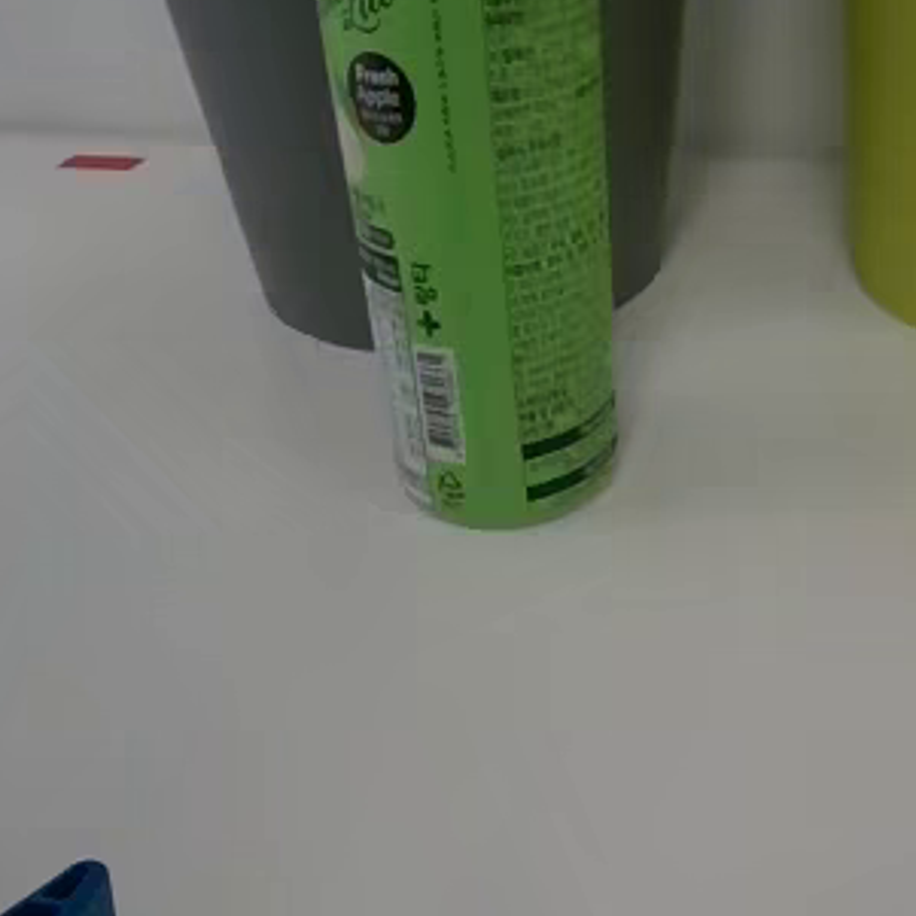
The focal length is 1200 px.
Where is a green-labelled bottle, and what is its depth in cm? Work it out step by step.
Location: (470, 141)
Opposite edges: (322, 57), (601, 28)
Size in pixels = √((601 − 322)² + (57 − 28)²) = 281 px
Real size ≈ 6.2 cm
Depth = focal length × real size ÷ size in pixels = 1200 × 6.2 ÷ 281 = 26.5 cm
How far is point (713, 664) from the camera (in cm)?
27.7
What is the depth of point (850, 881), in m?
0.227
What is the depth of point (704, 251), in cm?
46.4
